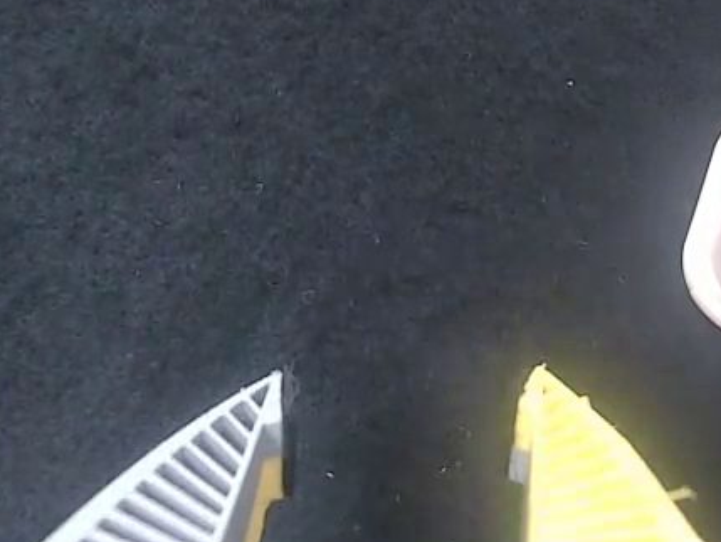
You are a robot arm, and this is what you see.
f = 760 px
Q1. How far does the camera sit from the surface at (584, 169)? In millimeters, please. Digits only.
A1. 210

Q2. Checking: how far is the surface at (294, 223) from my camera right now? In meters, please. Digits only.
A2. 0.188

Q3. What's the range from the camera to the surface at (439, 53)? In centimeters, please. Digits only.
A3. 21.7

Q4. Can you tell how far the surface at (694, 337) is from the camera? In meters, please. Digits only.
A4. 0.195

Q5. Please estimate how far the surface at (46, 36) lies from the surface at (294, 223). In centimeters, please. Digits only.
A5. 7.8

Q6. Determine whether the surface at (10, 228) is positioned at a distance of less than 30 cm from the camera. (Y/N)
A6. Y

